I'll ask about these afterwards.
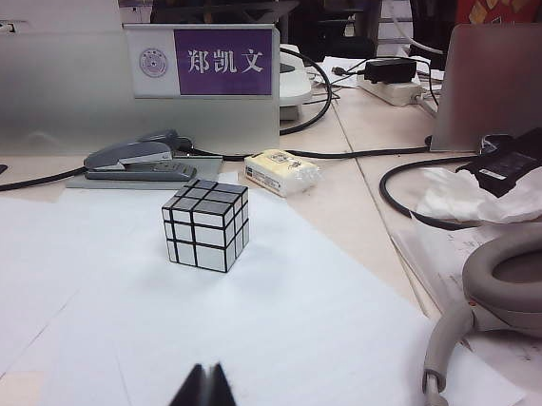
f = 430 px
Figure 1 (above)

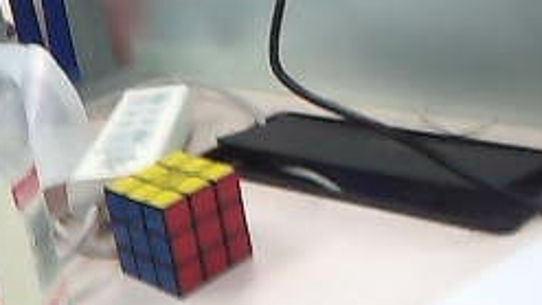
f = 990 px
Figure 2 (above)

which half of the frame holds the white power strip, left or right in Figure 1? Right.
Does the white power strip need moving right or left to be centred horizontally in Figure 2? Right.
